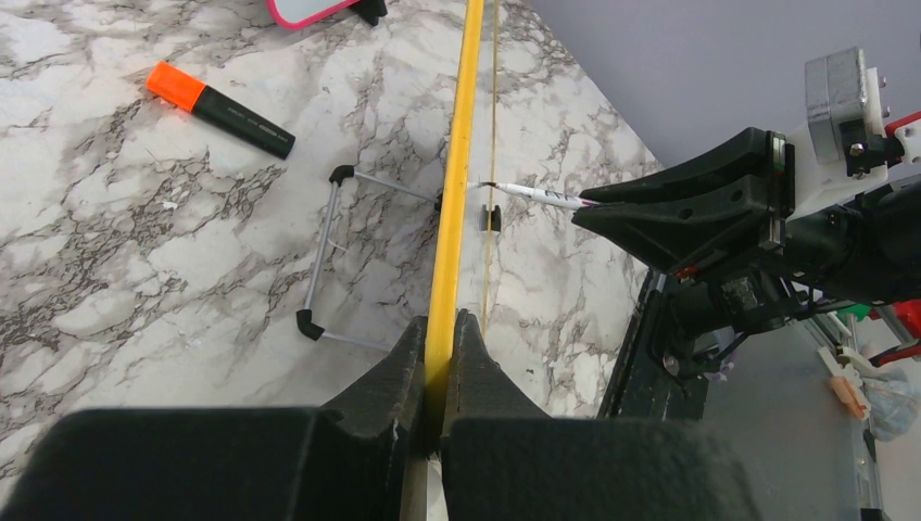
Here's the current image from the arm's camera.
gripper approach offset of the orange cap near (171, 84) (mm) = 238
approach-axis distance from fingertips to the marker near (200, 100) (mm) = 235
